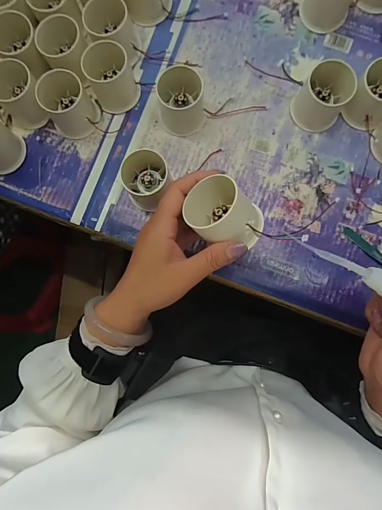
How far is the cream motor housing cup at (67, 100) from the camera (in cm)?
34.6
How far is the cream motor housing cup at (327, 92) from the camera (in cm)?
33.2
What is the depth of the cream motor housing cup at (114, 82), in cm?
34.6
